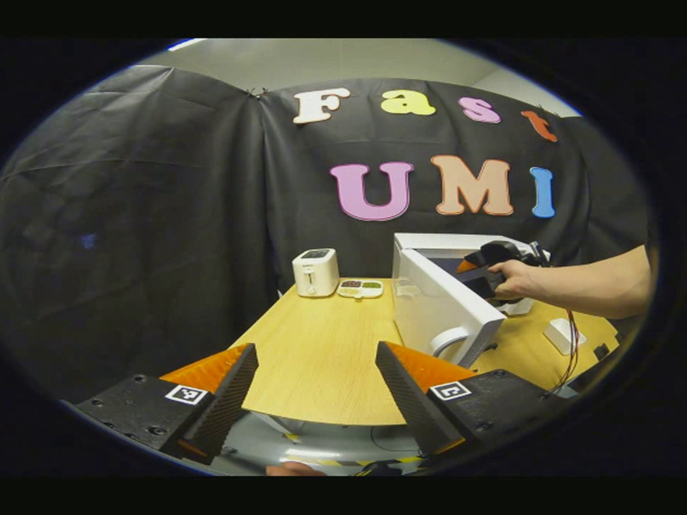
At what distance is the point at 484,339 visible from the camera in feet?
0.606

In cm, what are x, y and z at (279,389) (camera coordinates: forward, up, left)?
(34.8, -28.1, 11.1)

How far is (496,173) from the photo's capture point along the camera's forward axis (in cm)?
74.0

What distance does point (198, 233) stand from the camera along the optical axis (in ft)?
2.045

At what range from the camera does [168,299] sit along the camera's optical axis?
0.521 metres

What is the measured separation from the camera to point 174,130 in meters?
0.466

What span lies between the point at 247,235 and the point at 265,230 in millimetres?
98

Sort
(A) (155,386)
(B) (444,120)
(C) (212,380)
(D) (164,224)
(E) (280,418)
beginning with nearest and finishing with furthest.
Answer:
(A) (155,386) < (C) (212,380) < (E) (280,418) < (D) (164,224) < (B) (444,120)

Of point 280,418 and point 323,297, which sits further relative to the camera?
point 323,297

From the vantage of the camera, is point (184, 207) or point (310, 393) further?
point (184, 207)

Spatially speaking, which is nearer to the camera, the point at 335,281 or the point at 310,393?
the point at 310,393

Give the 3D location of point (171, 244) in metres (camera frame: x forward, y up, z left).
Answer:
(0.533, 0.045, 0.501)

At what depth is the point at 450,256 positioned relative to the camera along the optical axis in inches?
20.02

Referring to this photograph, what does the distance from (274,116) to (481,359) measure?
46.77 inches

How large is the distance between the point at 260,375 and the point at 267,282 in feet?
1.919

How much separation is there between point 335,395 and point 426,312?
0.748ft

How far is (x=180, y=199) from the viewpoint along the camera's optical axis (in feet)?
1.799

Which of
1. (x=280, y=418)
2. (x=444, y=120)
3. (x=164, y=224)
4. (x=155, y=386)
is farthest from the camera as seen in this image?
(x=444, y=120)

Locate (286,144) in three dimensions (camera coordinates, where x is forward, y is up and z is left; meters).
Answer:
(0.822, 0.534, 0.221)

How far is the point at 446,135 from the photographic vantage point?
2.422 feet

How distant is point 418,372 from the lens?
10.1 centimetres

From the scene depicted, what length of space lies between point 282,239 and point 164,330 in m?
0.613

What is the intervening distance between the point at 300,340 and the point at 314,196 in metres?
0.623
